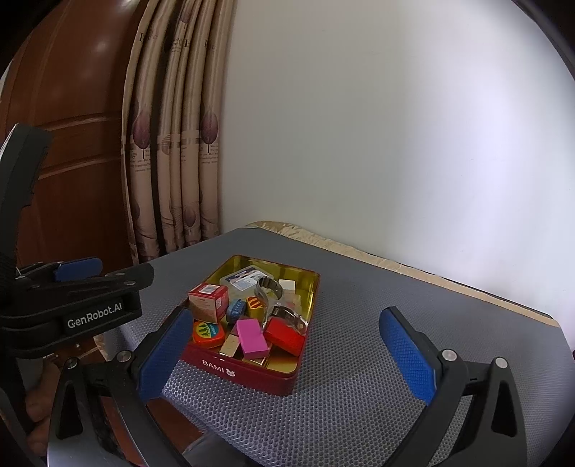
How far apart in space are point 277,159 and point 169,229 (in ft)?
1.62

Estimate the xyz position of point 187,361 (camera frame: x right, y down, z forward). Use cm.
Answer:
(-13.2, 16.1, 24.3)

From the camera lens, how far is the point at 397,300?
422 millimetres

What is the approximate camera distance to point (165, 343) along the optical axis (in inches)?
2.93

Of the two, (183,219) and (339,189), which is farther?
(183,219)

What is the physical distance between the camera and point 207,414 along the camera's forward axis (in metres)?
0.18

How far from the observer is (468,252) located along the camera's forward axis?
462 mm

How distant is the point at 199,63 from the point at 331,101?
0.59 meters

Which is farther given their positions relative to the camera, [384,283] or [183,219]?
[183,219]

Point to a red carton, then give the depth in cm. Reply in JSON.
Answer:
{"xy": [207, 300], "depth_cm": 28.7}

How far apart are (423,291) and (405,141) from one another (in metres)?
0.39

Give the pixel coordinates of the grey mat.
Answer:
[377, 323]

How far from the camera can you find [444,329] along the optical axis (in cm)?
32.2

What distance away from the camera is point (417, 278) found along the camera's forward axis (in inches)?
19.88

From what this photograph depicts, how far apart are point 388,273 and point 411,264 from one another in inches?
4.42

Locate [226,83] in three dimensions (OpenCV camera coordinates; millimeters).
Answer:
(-264, -689, 761)

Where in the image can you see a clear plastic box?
(242, 280)

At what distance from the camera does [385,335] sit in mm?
101

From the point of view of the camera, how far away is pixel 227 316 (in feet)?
1.02

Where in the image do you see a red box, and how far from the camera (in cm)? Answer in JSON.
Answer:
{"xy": [285, 336], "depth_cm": 27.8}

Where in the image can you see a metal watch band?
(271, 287)

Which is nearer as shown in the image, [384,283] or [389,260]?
[384,283]

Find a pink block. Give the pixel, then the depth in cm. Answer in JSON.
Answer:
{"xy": [251, 338], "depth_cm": 26.2}
